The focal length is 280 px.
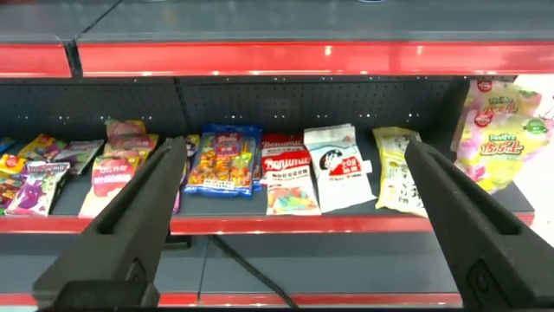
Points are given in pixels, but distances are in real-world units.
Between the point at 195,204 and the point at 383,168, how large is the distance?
0.48 metres

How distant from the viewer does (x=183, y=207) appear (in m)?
0.67

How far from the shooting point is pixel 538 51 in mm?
352

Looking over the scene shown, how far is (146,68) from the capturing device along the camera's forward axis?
358 mm

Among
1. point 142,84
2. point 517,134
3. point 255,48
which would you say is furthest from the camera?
point 142,84

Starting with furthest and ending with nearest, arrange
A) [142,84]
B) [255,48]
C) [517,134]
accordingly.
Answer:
1. [142,84]
2. [517,134]
3. [255,48]

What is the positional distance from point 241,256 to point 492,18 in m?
0.91

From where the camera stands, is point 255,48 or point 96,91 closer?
point 255,48

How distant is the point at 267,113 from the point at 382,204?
38.4cm

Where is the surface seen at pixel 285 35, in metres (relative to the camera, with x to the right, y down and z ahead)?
(0.011, -0.162, 0.358)

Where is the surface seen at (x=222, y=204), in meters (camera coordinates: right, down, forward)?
(-0.128, 0.100, 0.670)

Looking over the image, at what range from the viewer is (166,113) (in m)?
0.80

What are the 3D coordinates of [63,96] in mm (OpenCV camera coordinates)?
(-576, -180, 764)

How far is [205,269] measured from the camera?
0.97 m

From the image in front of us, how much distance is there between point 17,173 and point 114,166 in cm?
27.1

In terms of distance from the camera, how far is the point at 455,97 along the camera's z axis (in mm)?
768

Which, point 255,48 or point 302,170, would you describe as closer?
point 255,48

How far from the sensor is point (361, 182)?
687 mm

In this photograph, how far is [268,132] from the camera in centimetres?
84.2

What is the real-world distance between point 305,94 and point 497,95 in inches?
18.73

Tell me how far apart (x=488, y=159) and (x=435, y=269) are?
502 mm

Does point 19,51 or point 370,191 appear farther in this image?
point 370,191

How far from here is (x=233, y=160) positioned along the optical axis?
0.72 m
